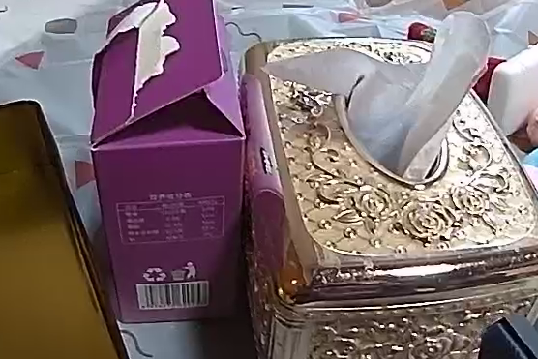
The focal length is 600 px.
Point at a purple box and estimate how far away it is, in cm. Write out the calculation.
Position in the image: (167, 153)
Edge pixels: (93, 162), (242, 143)
Apparent span = sqrt((242 - 93)^2 + (162 - 143)^2) = 150 px
Actual span ≈ 5.9 cm
Depth = focal length * actual span / apparent span = 600 * 5.9 / 150 = 23.6 cm
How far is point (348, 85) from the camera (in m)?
0.275
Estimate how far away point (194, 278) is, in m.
0.276
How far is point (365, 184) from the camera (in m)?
0.228
